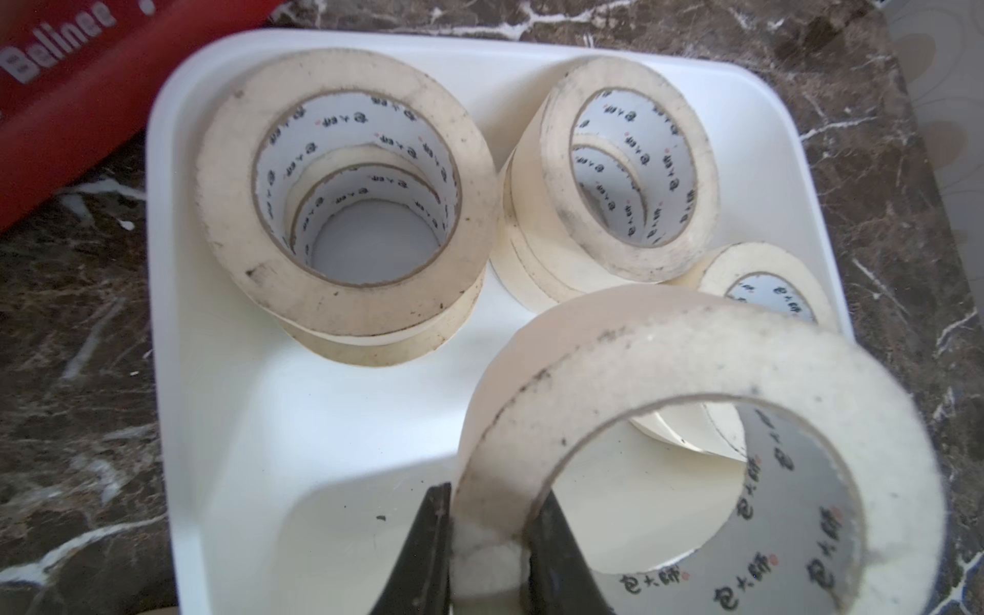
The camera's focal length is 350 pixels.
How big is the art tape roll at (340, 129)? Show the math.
Actual size ≈ 11.5 cm
Edges: (259, 304), (449, 93)
Size in pixels = √((449 - 259)² + (304 - 93)²) = 284 px
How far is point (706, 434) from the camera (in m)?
0.18
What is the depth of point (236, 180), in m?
0.13
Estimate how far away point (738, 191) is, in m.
0.26
